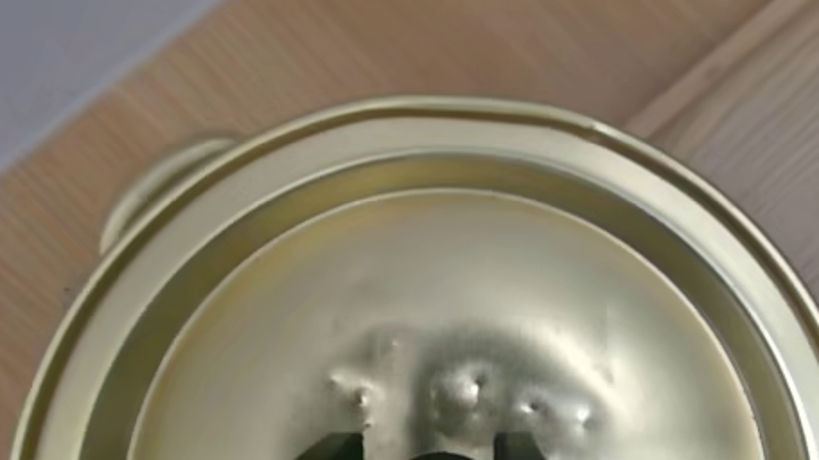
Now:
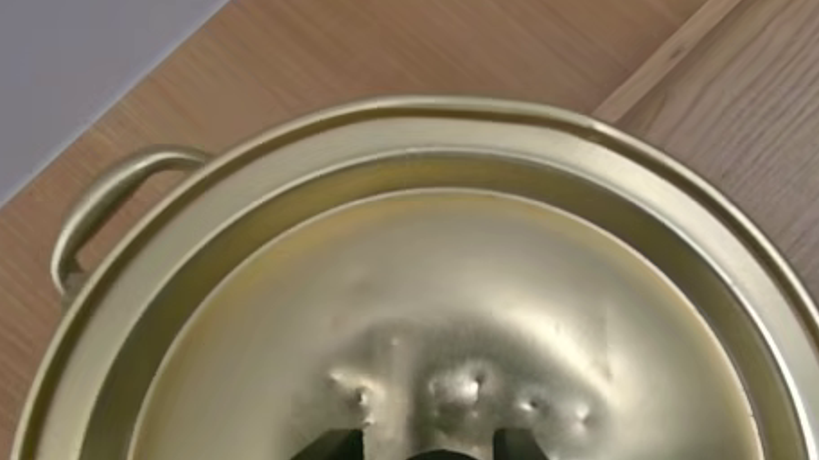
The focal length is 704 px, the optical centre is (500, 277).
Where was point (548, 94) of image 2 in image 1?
[581, 96]
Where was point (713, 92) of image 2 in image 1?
[742, 112]
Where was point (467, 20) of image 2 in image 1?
[506, 13]
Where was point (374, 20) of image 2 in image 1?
[412, 3]
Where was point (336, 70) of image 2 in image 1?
[371, 51]
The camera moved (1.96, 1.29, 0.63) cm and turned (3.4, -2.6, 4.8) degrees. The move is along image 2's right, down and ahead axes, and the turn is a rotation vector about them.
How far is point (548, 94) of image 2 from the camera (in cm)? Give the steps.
In image 1: (581, 96)
Lens distortion: small
Corrected for the turn = (581, 96) rotated by (-3.4, 2.6, -4.8) degrees = (599, 132)
Disparity in x = 599 - 548 = 51 px
Pixels from centre = 599 - 500 = 99 px
Depth = (focal length × move right - pixels from centre × move ahead) / disparity = (704 × 1.96 - 99 × 0.63) / 51 = (1379.84 - 62.37) / 51 = 1317.47 / 51 = 25.8 cm
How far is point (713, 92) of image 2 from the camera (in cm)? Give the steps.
In image 1: (742, 112)
Lens distortion: small
Corrected for the turn = (742, 112) rotated by (-3.4, 2.6, -4.8) degrees = (762, 132)
Disparity in x = 762 - 713 = 49 px
Pixels from centre = 762 - 500 = 262 px
Depth = (focal length × move right - pixels from centre × move ahead) / disparity = (704 × 1.96 - 262 × 0.63) / 49 = (1379.84 - 165.06) / 49 = 1214.78 / 49 = 24.8 cm
